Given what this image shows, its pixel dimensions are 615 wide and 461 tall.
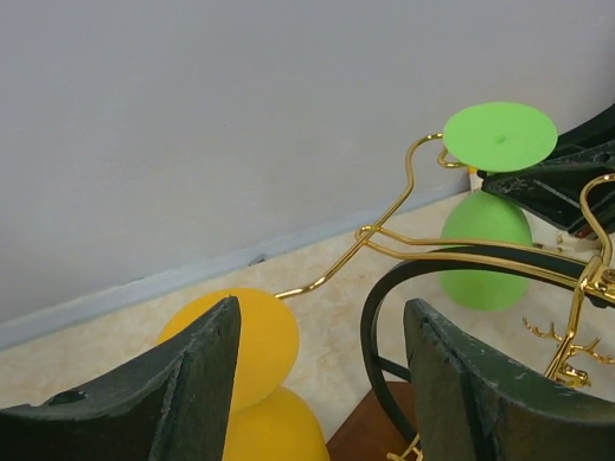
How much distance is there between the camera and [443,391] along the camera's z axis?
0.097 meters

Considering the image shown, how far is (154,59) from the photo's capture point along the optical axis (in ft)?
1.485

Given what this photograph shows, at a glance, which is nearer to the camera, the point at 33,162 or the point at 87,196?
the point at 33,162

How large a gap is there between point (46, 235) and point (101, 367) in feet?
0.522

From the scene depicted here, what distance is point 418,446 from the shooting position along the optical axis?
1.299ft

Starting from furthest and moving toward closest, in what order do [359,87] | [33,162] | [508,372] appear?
[359,87], [33,162], [508,372]

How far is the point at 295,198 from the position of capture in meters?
0.627

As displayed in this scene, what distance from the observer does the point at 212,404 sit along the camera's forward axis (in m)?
0.112

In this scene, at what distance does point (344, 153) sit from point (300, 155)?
6.3 cm

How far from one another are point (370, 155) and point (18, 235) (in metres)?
0.431

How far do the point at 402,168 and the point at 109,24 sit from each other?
412mm

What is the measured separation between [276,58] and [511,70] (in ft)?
1.133

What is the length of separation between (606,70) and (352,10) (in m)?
0.472

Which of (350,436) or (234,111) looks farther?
(234,111)

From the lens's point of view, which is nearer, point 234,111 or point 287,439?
point 287,439

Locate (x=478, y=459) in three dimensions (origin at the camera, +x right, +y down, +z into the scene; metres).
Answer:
(0.029, 0.039, 0.076)

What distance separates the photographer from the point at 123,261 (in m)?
0.579

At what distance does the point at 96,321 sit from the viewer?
1.844 ft

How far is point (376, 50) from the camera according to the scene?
539 mm

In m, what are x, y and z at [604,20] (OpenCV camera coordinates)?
(0.421, -0.297, 0.650)

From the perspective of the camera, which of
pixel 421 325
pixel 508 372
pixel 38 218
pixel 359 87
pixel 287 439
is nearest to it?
pixel 508 372

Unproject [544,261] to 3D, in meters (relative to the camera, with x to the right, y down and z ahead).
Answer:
(0.112, 0.015, 0.215)

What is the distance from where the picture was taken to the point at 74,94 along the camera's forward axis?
443mm
